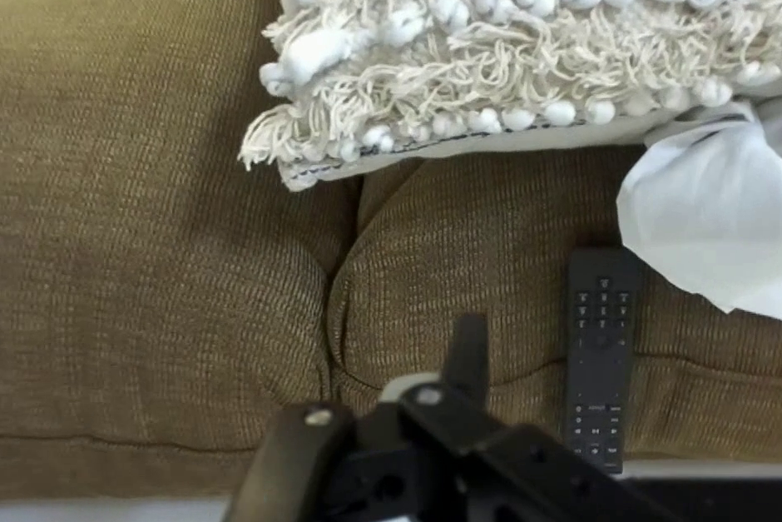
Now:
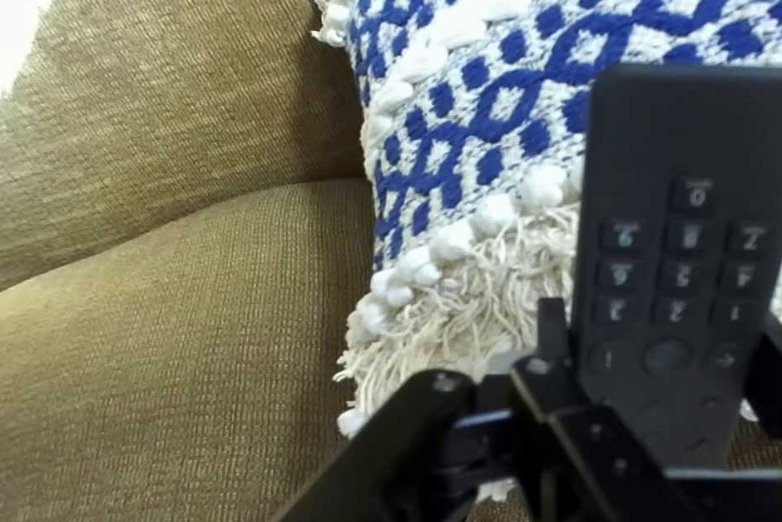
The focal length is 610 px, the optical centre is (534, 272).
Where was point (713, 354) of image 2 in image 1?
moved
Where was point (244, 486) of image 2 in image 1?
[154, 170]
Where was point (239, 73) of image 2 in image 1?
out of view
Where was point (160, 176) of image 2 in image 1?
out of view
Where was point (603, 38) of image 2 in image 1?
out of view
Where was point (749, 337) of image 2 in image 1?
moved
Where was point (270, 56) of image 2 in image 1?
out of view
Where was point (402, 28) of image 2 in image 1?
out of view
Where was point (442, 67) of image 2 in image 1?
out of view
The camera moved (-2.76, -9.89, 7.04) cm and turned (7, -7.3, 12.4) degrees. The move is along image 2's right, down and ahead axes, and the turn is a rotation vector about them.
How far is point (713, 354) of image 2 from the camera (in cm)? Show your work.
Same point in image 1: it moved, so can't triangulate
Estimated depth ~ 14.5 cm
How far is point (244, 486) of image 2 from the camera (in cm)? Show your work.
Same point in image 1: (154, 170)
Lens distortion: small
With the camera's turn undone = (154, 170) rotated by (-7, 7.3, -12.4) degrees = (251, 319)
Parallax in y = 319 - 486 = -167 px
Pixels from centre = 319 - 272 = 47 px
Depth = (focal length * move down - pixels from centre * move ahead) / parallax = (610 * (-9.89) - 47 * 7.04) / (-167) = (-6032.9 - 330.88) / (-167) = -6363.78 / (-167) = 38.1 cm
